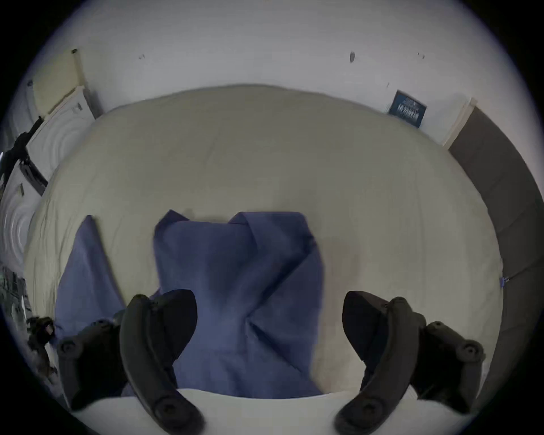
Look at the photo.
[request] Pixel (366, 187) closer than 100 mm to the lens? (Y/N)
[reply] N.
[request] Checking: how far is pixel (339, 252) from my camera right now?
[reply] Roughly 172 mm.
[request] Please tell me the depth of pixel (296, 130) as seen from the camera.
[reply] 297 mm from the camera.
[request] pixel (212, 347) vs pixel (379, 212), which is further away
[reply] That would be pixel (379, 212).
